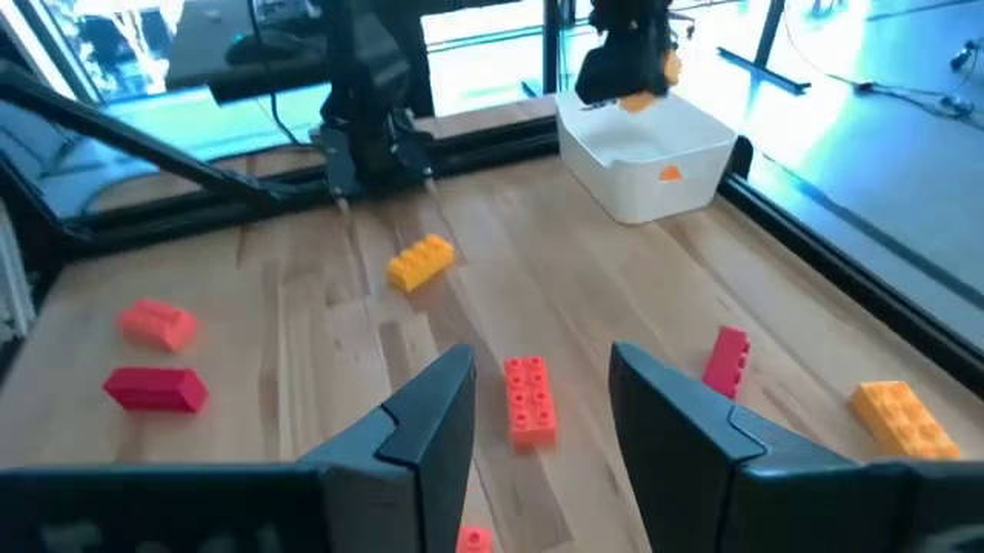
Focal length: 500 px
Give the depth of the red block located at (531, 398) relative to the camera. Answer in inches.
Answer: 14.3 in
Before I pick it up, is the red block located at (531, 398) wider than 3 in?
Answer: No
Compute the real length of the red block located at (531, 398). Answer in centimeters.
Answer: 6.8 cm
